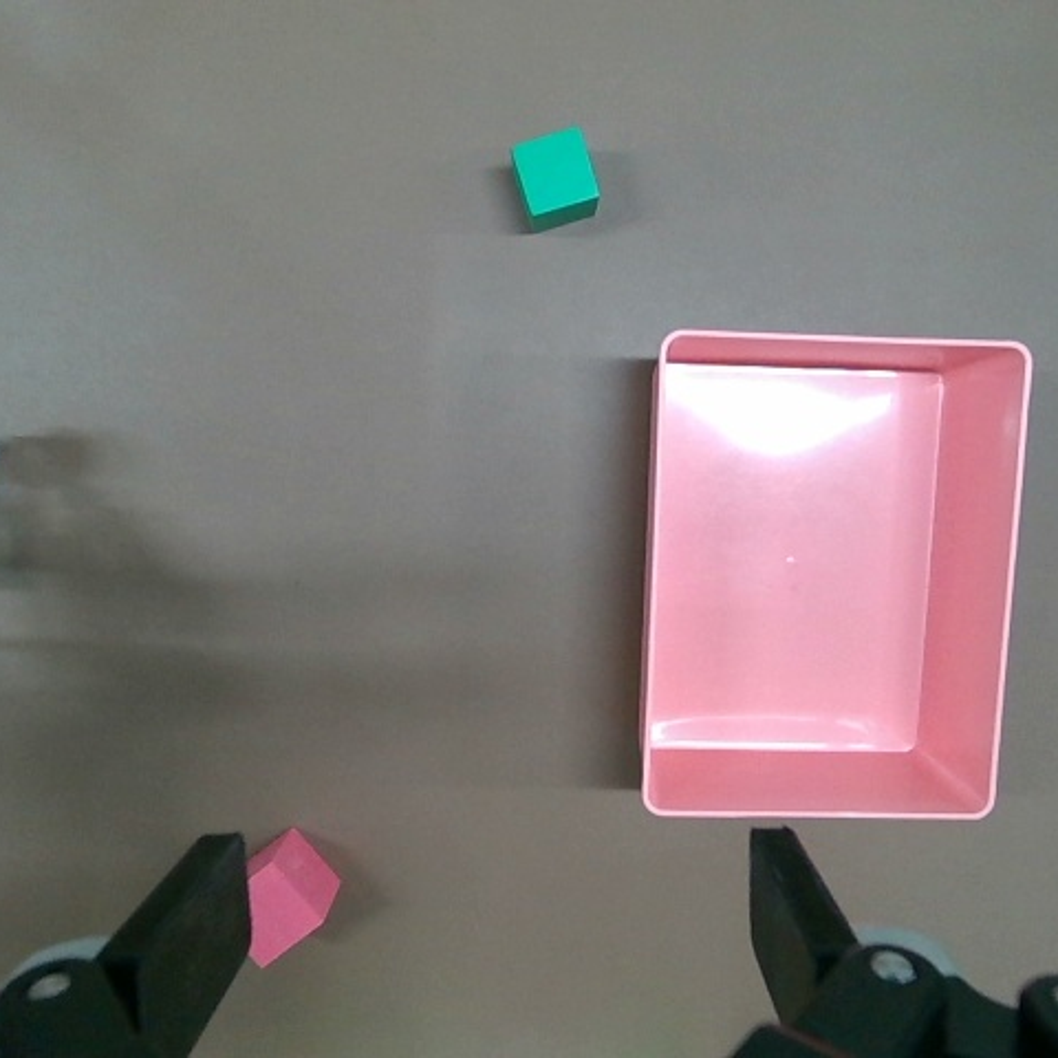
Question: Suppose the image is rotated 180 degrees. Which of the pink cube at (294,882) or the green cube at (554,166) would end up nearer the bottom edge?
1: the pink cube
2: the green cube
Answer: 2

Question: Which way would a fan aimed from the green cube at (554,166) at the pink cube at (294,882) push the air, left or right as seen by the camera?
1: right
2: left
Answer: 2

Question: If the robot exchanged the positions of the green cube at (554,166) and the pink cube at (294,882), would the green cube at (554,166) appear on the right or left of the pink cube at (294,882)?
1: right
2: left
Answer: 2

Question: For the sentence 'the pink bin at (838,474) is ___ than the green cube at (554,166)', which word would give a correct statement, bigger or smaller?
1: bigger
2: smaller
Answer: 1

